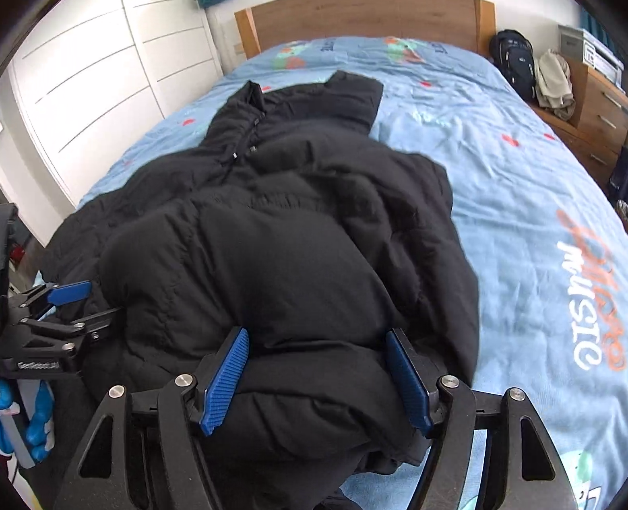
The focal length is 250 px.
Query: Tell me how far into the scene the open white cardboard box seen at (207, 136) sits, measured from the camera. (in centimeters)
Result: This image doesn't seem to have an open white cardboard box in it.
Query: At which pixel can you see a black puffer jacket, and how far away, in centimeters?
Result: (271, 242), 12 cm
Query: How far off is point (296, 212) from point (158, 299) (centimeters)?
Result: Looks like 9 cm.
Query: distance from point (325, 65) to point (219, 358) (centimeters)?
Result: Approximately 117 cm.
